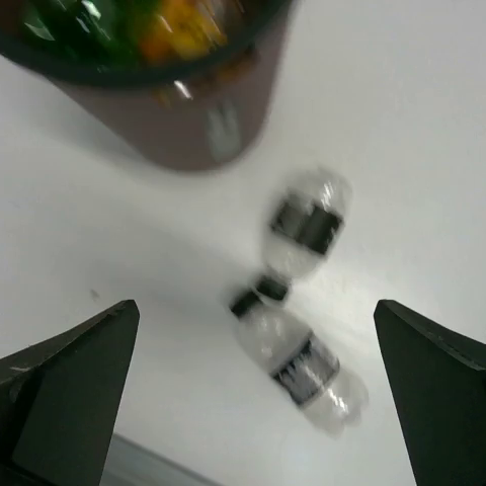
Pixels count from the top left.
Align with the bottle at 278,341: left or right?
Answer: right
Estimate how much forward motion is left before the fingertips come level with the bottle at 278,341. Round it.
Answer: 9 centimeters
